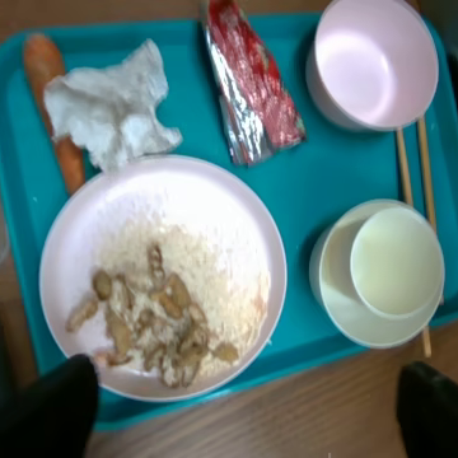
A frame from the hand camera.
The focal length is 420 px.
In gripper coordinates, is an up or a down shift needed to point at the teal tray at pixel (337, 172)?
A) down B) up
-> A)
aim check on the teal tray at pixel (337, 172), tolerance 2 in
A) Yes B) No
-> B)
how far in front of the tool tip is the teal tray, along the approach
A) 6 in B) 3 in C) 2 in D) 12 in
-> D)
